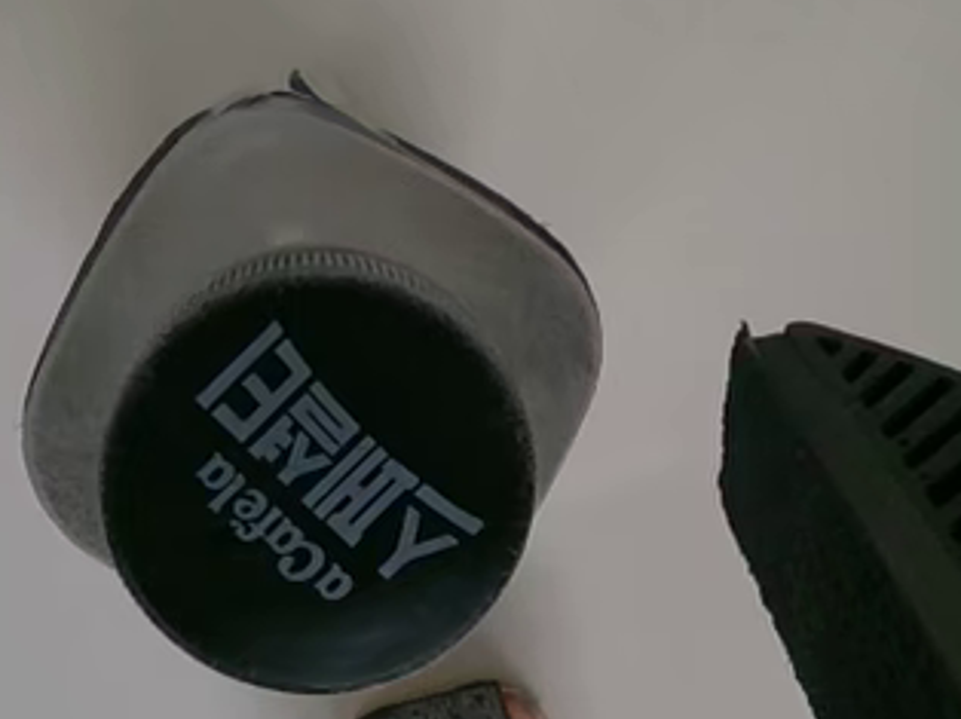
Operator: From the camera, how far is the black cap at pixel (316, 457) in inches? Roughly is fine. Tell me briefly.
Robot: The camera sees the black cap at pixel (316, 457) at a depth of 4 inches.
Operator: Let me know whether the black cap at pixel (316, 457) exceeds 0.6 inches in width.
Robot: yes
